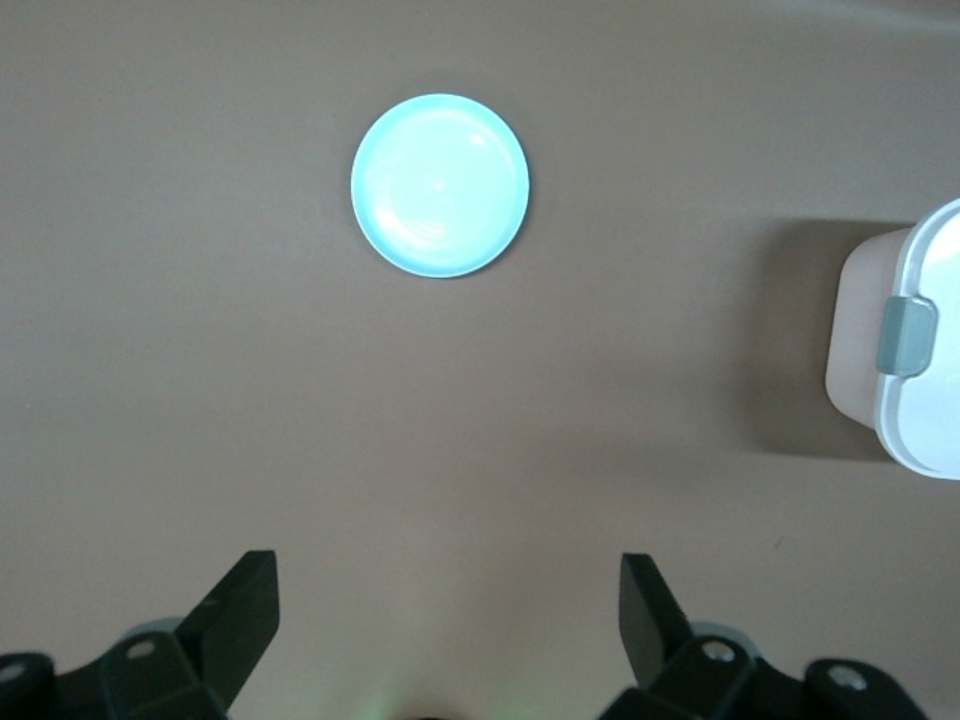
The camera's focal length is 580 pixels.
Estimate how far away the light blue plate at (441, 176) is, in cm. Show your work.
True size ~ 18.5 cm
Edges: (440, 95), (440, 276)
Apparent size = 276 - 95 = 181 px
Depth = focal length * true size / apparent size = 580 * 18.5 / 181 = 59.3 cm
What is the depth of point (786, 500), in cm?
65.6
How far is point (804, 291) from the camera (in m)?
0.623
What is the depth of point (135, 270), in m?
0.645
